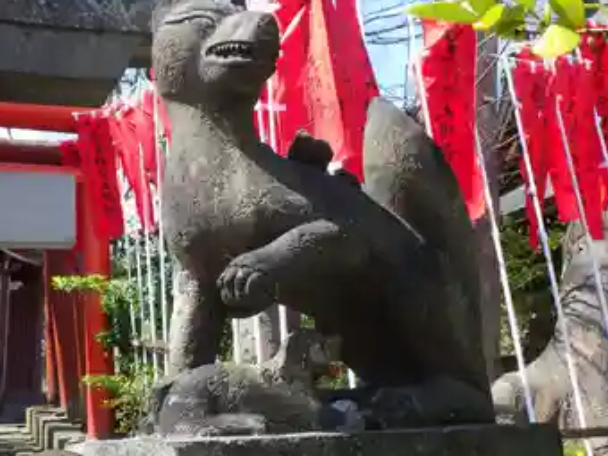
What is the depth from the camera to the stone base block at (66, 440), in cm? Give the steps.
Edges: (52, 440), (84, 437)
Actual span across the view ≈ 33.0 cm
Apparent span = sqrt((84 - 52)^2 + (440 - 437)^2) = 32 px
Focal length ≈ 780 px
Distance from the camera = focal length * actual span / apparent span = 780 * 33.0 / 32 = 804.4 cm
